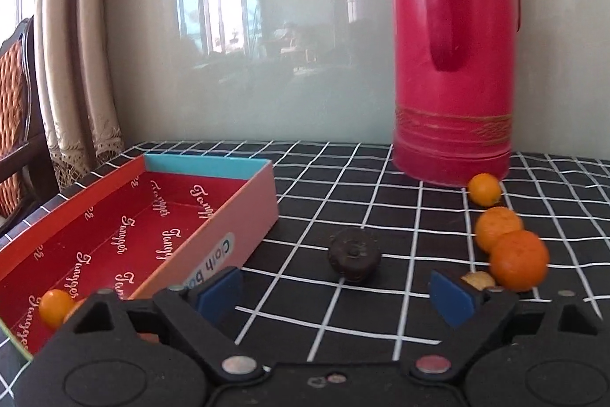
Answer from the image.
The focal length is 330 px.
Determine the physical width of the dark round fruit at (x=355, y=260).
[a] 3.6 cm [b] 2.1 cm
[a] 3.6 cm
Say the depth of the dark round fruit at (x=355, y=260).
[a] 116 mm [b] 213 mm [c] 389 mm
[b] 213 mm
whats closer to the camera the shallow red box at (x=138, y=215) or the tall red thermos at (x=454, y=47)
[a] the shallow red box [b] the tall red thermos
[b] the tall red thermos
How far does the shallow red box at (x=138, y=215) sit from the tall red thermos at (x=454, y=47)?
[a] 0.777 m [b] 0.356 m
[b] 0.356 m
